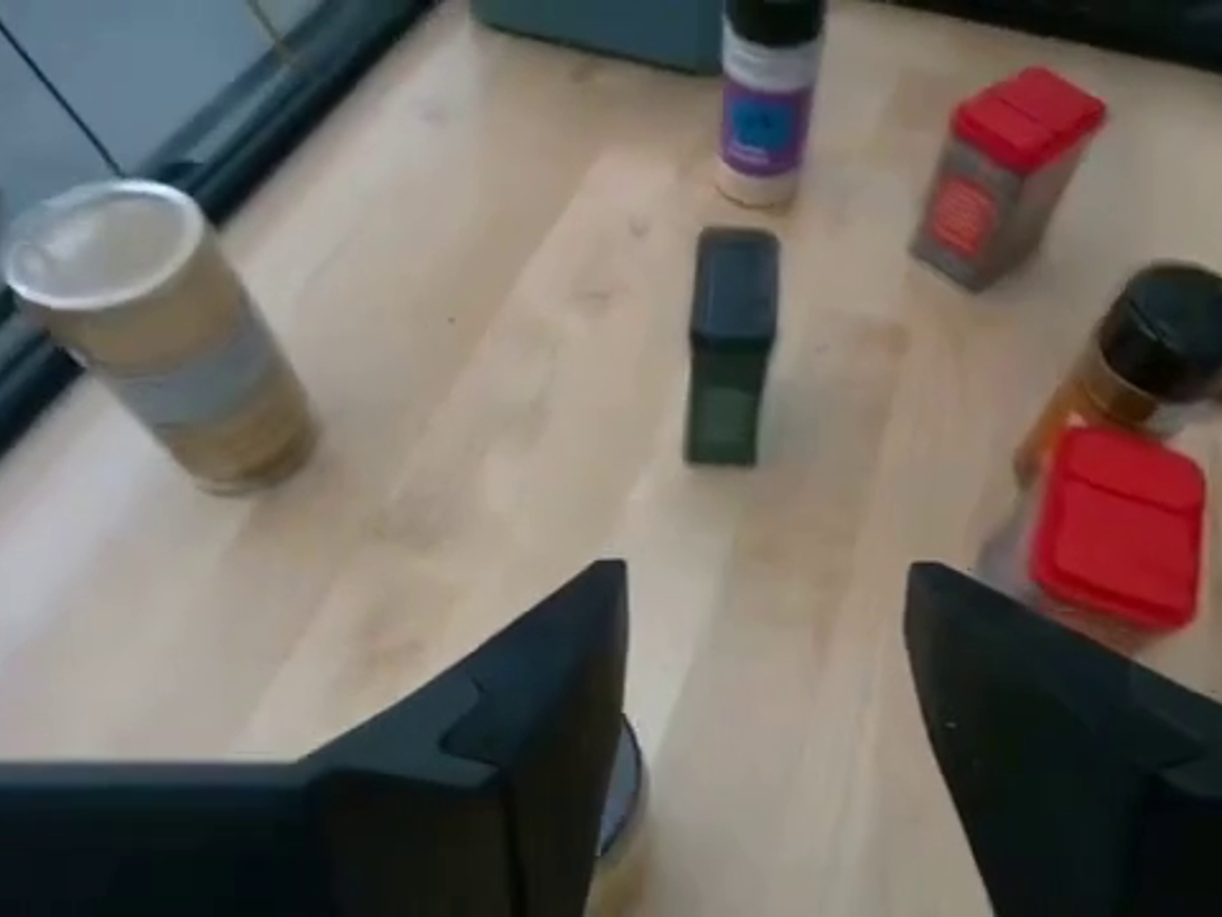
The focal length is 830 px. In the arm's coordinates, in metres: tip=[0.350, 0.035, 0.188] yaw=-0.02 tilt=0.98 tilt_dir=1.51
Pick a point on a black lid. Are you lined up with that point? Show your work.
Black lid: at (1177, 332)
Where the gripper would land if it went straight down: (692, 876)
Offset right in the image ≈ 0.148 m
Offset up in the image ≈ 0.137 m
Image right, in the arm's axes = (cos(yaw), sin(yaw)) = (cos(-0.02), sin(-0.02)) = (1.000, -0.020)
Image up, in the arm's axes = (-sin(yaw), cos(yaw)) = (0.020, 1.000)
Move = offset right × image right + offset up × image up = 0.148 × (1.000, -0.020) + 0.137 × (0.020, 1.000) = (0.151, 0.134) m
New position = tip + move = (0.350, 0.035) + (0.151, 0.134) = (0.501, 0.169) m
Length of the move = √(0.151² + 0.134²) = 0.202 m
Lined up (within 0.02 m)? 0.202 ≥ 0.02, so no
